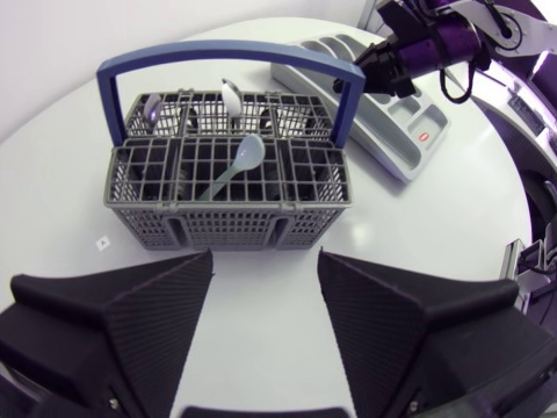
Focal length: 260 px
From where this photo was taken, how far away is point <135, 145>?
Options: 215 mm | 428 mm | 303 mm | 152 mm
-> 215 mm
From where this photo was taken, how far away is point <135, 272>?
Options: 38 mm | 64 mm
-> 64 mm
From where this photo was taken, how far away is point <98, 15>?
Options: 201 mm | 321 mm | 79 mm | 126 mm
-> 321 mm
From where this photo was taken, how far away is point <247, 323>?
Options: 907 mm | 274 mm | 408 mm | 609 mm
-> 274 mm
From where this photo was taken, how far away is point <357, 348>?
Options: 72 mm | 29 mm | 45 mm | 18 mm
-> 72 mm
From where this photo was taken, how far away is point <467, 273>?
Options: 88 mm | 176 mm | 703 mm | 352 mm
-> 352 mm
